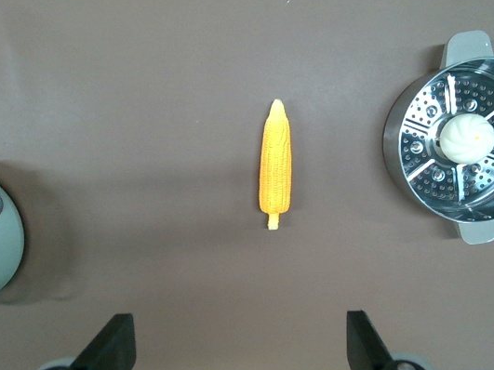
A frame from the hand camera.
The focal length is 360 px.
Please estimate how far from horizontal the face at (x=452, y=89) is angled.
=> 2°
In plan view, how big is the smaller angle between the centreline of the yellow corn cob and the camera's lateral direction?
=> 89°
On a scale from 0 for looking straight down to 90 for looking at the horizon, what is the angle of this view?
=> 11°
